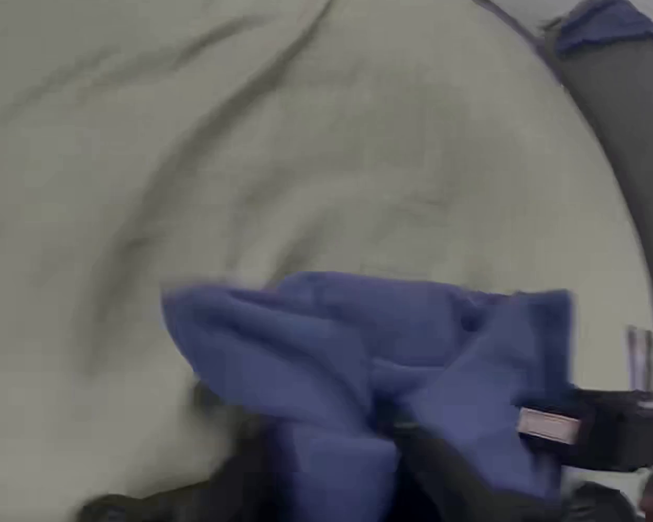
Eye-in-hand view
Query: What depth would a depth sensor at the camera report for point <224, 200>?
Result: 5.9 inches.
Query: Which one is closer up, point <378, 192> or point <112, 466>?
Result: Point <112, 466>.
Query: Tell me how far it is between point <378, 192> and point <430, 214>.
Result: 1.7 inches.
Query: What's the distance between point <112, 466> and point <150, 223>?
Result: 4.7 inches.
Query: Is point <430, 214> at a shallower depth than point <119, 189>?
Result: No.
Query: Please report the distance between the lens and point <150, 223>.
Result: 5.2 inches.
